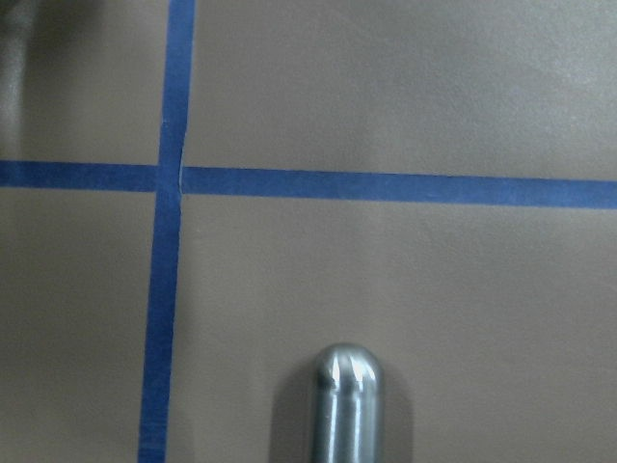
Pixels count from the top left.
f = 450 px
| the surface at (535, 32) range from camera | 0.16 m. |
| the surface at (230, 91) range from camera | 0.16 m. |
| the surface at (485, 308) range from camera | 0.15 m. |
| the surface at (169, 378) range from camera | 0.16 m. |
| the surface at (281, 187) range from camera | 0.16 m. |
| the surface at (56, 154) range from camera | 0.16 m. |
